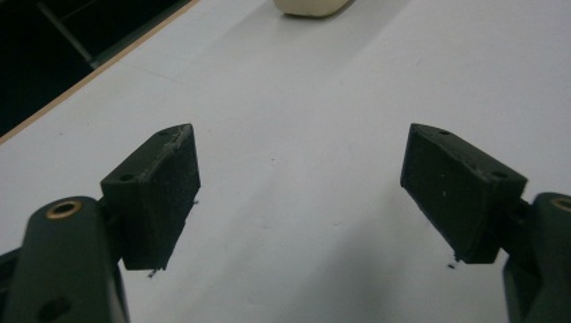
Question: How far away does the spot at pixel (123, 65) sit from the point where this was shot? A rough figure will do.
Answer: 0.37 meters.

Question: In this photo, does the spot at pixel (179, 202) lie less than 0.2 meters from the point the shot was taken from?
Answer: Yes.

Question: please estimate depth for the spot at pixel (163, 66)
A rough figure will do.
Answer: 0.32 meters.

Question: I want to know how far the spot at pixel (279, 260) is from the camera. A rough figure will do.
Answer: 0.14 meters.

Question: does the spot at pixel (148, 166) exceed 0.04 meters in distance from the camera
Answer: Yes.

